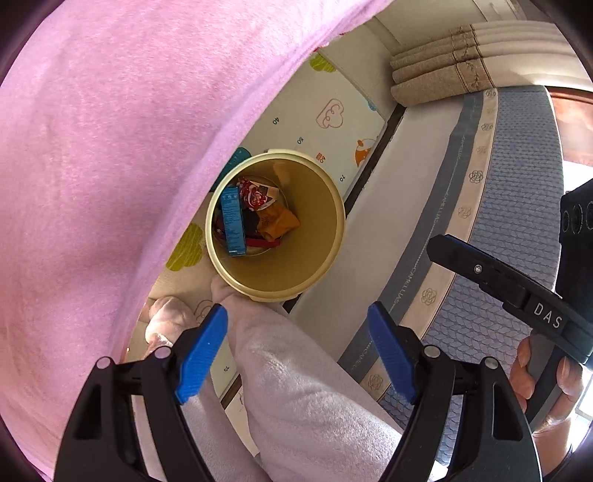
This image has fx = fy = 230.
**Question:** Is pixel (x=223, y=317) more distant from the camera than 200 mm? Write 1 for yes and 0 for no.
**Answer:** 0

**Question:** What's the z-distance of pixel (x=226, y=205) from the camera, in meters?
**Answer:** 0.532 m

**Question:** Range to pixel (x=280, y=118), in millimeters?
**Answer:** 626 mm

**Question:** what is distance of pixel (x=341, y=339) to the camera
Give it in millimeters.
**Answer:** 540 mm

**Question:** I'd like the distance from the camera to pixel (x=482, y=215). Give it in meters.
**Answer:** 0.346 m

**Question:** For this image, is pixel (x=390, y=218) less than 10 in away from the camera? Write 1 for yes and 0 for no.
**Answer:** 0

